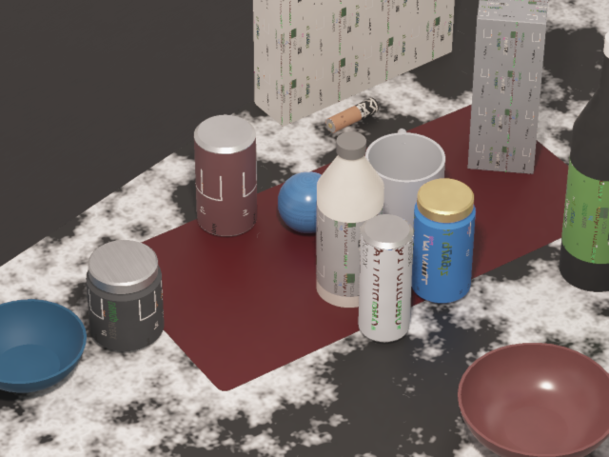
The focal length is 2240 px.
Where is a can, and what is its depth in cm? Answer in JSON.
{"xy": [225, 175], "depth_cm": 237.3}
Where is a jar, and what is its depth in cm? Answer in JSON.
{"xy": [125, 295], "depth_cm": 224.2}
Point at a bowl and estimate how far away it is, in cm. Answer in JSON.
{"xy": [536, 401], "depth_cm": 223.2}
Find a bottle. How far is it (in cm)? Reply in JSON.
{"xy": [344, 218], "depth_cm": 226.8}
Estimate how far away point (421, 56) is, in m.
2.667
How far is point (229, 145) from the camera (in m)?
2.358
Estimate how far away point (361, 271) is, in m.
2.261
